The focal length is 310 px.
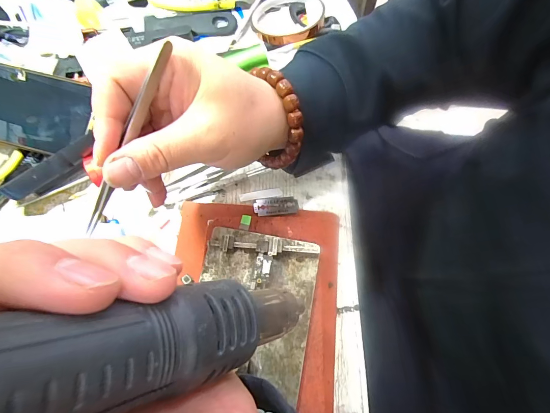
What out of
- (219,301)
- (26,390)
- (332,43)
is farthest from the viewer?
(332,43)

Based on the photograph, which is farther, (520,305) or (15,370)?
(520,305)

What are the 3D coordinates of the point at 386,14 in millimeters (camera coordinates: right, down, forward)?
(103, -177, 287)

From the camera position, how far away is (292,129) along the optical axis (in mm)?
221

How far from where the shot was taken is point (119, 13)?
392mm

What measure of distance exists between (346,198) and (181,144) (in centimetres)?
17.9

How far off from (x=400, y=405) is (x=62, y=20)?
0.63m

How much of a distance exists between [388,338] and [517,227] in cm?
28.8

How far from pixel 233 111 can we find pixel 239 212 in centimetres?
12.8

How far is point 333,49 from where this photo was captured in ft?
0.81

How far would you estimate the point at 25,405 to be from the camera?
6.2 cm

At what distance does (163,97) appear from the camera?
0.613 ft

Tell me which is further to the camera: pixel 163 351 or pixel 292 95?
pixel 292 95

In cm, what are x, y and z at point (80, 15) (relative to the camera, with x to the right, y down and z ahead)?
(-23.1, -22.7, 36.8)

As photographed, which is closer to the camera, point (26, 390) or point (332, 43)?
point (26, 390)

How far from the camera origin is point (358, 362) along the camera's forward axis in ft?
0.83

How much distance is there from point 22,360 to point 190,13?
420mm

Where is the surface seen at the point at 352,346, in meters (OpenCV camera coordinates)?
(0.064, 0.116, 0.257)

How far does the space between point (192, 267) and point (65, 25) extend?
347 millimetres

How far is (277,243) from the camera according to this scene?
23.7 centimetres

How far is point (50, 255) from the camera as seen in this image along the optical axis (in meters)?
0.08

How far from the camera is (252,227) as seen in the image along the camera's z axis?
10.29 inches

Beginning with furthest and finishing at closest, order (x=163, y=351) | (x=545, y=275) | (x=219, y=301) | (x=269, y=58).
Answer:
(x=269, y=58) > (x=545, y=275) > (x=219, y=301) > (x=163, y=351)
